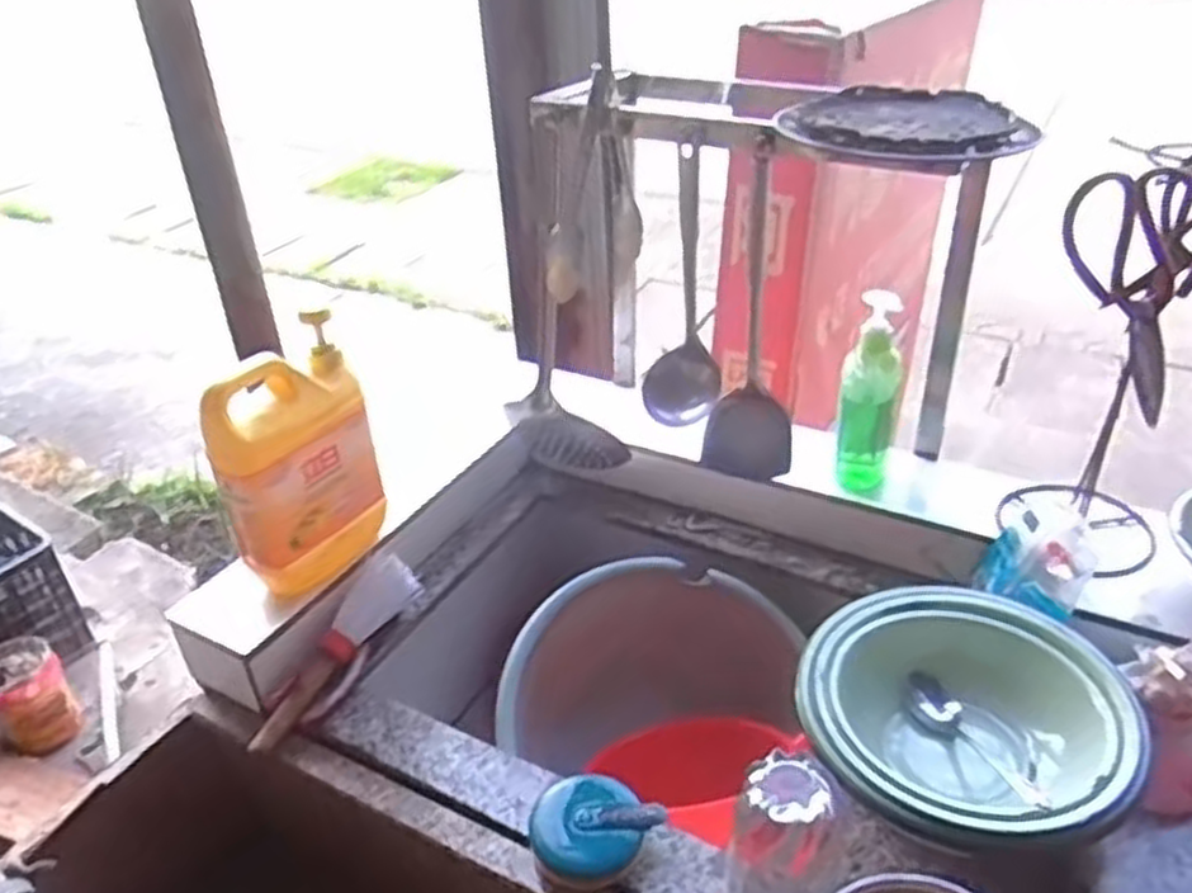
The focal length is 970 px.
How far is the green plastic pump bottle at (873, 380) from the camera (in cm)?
98.2
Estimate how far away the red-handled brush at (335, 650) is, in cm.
90.1
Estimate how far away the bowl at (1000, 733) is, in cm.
76.8
